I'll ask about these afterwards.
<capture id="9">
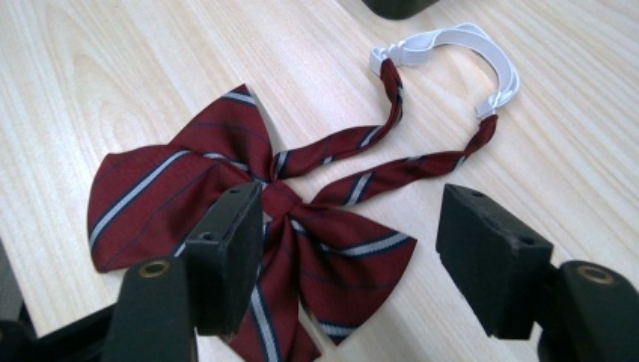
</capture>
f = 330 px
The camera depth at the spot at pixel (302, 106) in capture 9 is 17.7 centimetres.
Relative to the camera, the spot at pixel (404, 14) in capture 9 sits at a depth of 19.3 centimetres.
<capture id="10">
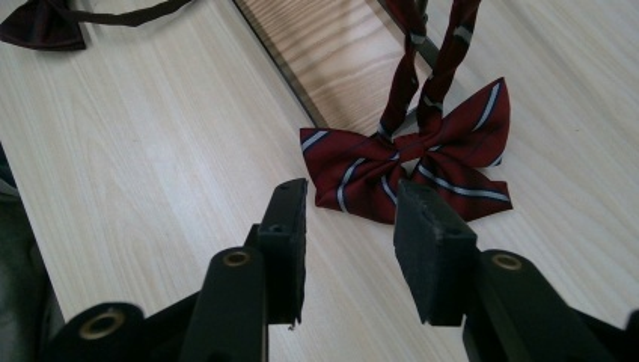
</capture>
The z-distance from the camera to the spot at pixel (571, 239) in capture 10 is 21.8 centimetres.
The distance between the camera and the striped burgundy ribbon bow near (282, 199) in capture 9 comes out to 14.6 centimetres.
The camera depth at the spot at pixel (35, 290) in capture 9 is 14.7 centimetres.
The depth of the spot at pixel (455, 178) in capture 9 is 16.6 centimetres.
